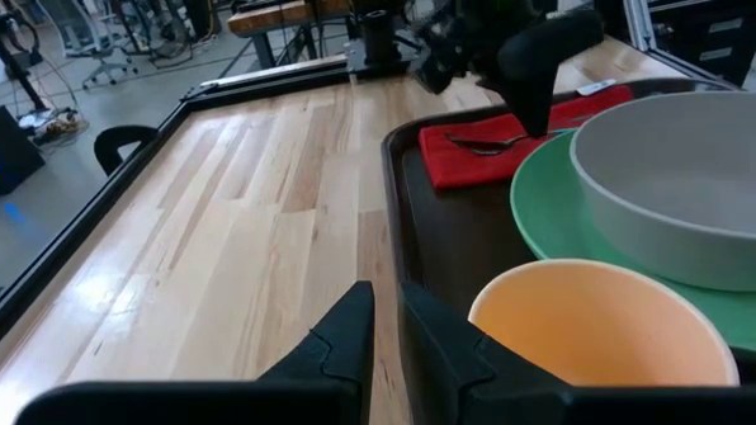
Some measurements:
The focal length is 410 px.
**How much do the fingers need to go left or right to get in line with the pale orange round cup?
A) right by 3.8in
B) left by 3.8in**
A

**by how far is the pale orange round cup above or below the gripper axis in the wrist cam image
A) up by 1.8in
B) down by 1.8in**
B

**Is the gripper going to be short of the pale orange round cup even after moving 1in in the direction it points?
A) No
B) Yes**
B

